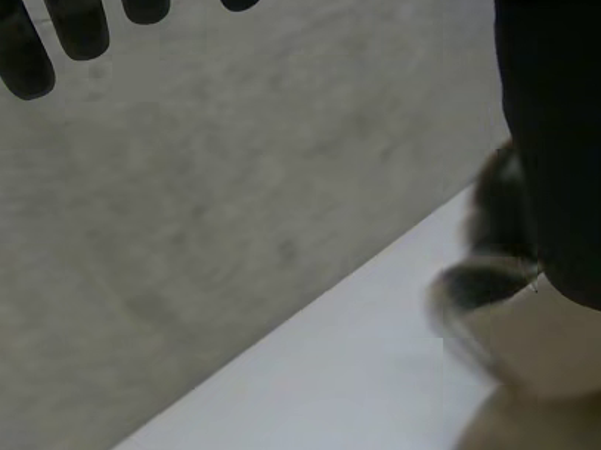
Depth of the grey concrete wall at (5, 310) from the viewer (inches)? 21.6 inches or so.
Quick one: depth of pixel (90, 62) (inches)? Close to 24.0 inches.
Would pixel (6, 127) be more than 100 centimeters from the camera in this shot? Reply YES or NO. NO
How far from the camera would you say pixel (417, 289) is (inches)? That's 23.4 inches.
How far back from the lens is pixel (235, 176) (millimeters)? Approximately 685 millimeters.
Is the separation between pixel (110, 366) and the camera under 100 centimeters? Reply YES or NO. YES
